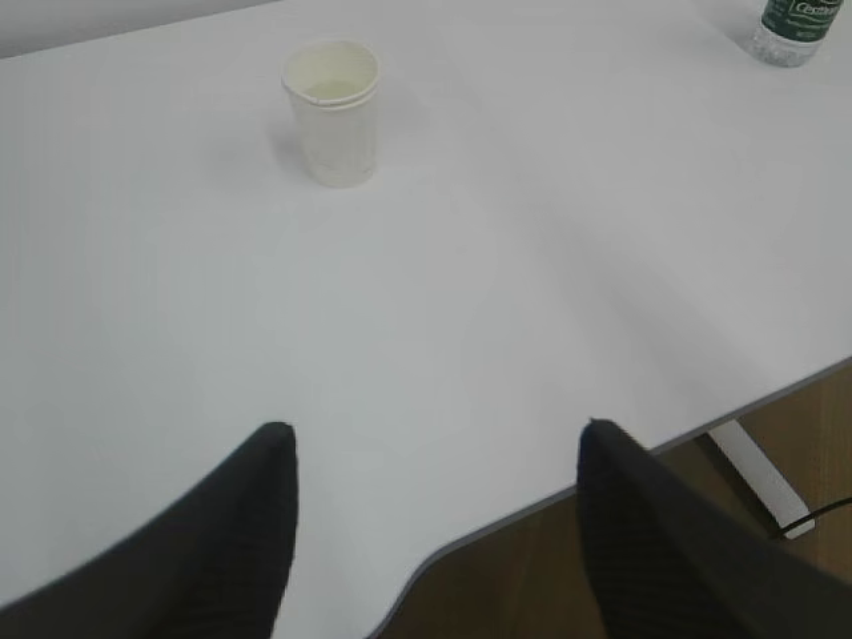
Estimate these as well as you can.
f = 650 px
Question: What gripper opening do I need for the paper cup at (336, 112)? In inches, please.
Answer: 2.3 in

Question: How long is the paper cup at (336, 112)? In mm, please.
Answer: 103 mm

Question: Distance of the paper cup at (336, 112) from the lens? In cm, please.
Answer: 44.0 cm

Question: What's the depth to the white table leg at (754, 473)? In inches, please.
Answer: 44.5 in

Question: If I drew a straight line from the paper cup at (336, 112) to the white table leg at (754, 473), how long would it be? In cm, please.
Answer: 102.1 cm

